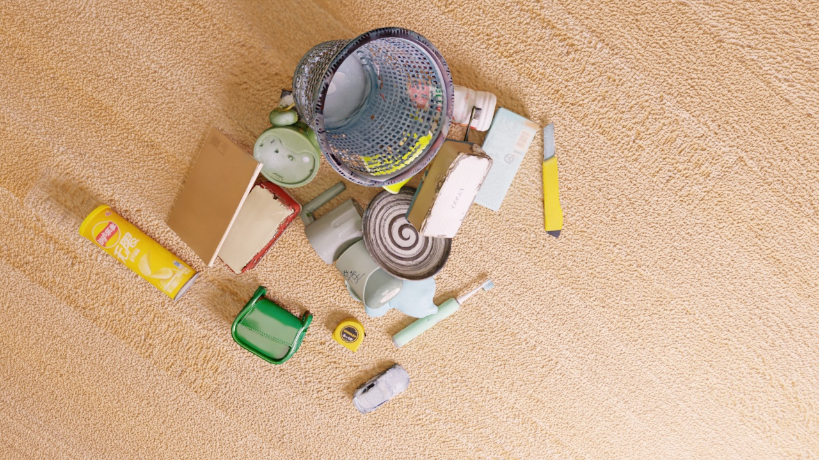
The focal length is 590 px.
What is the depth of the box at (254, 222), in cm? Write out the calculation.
Opposite edges: (284, 190), (225, 263)
Physical size across the view ≈ 17.1 cm
Size in pixels = sqrt((284 - 225)^2 + (263 - 190)^2) = 94 px
Depth = focal length * physical size / size in pixels = 590 * 17.1 / 94 = 107.3 cm
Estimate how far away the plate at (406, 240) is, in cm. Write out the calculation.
Opposite edges: (373, 197), (433, 276)
Physical size across the view ≈ 17.7 cm
Size in pixels = sqrt((433 - 373)^2 + (276 - 197)^2) = 99 px
Depth = focal length * physical size / size in pixels = 590 * 17.7 / 99 = 105.5 cm
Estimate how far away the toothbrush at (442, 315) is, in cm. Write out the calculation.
Opposite edges: (393, 344), (491, 279)
Physical size across the view ≈ 22.3 cm
Size in pixels = sqrt((491 - 393)^2 + (344 - 279)^2) = 118 px
Depth = focal length * physical size / size in pixels = 590 * 22.3 / 118 = 111.5 cm
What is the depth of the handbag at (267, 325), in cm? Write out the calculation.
Opposite edges: (241, 310), (301, 343)
Physical size across the view ≈ 13.1 cm
Size in pixels = sqrt((301 - 241)^2 + (343 - 310)^2) = 68 px
Depth = focal length * physical size / size in pixels = 590 * 13.1 / 68 = 113.7 cm
